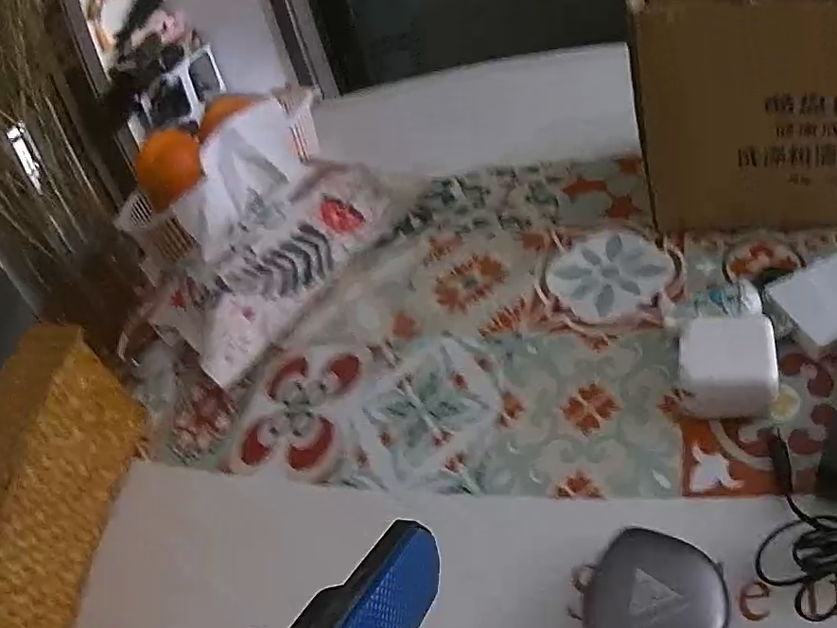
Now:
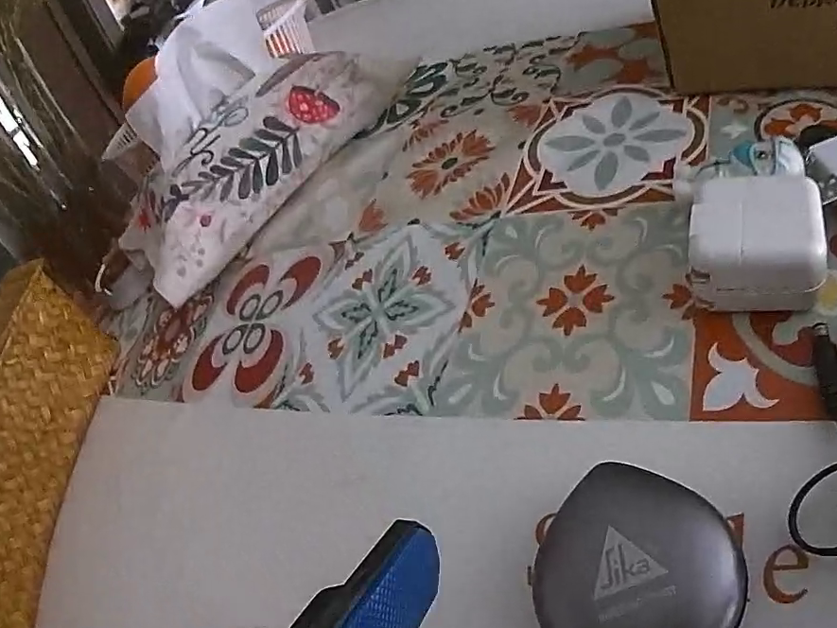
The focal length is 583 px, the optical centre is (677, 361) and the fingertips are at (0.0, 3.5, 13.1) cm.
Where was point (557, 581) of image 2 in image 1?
[601, 606]
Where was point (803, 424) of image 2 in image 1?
[762, 498]
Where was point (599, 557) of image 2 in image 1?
[631, 588]
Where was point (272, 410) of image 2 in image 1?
[330, 486]
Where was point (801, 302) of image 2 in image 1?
[760, 410]
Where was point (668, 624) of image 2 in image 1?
out of view
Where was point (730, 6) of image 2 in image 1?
[706, 165]
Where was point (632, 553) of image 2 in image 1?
[655, 585]
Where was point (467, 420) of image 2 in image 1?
[511, 498]
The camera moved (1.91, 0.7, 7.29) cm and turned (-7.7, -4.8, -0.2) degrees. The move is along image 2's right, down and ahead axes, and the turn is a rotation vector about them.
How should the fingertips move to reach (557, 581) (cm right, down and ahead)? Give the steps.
In image 1: (601, 606)
Lens distortion: noticeable, but triangulation still works here
Without the rotation = (601, 606) rotated by (7.7, 4.8, 0.2) degrees = (652, 517)
Shift in x = 652 - 557 = 95 px
Pixels from centre = 652 - 677 = -25 px
Depth = (focal length × move right - pixels from centre × move ahead) / shift = (583 × 1.91 - (-25) × 7.29) / 95 = (1113.53 - (-182.25)) / 95 = 1295.78 / 95 = 13.6 cm
Right of the camera ≈ -3.0 cm
Down from the camera ≈ 5.5 cm
From the fingertips = (right, down, depth) - fingertips = (-3.0, 5.5, 13.6) - (0.0, 3.5, 13.1) = (-3.0, 2.0, 0.5) cm
Is that point where the fingertips would close? no
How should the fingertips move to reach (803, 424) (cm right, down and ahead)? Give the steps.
In image 1: (762, 498)
Lens distortion: small
Without the rotation = (762, 498) rotated by (7.7, 4.8, 0.2) degrees = (810, 419)
Shift in x = 810 - 803 = 7 px, too small to triangulate
Depth ≈ 17.5 cm
Right of the camera = (x - centre x) × depth / focal length = (803 - 677) × 17.5 / 583 = 3.8 cm
Down from the camera = (y - centre y) × depth / focal length = (424 - 361) × 17.5 / 583 = 1.9 cm
From the fingertips = (right, down, depth) - fingertips = (3.8, 1.9, 17.5) - (0.0, 3.5, 13.1) = (3.8, -1.6, 4.4) cm
Is that point where the fingertips would close? no
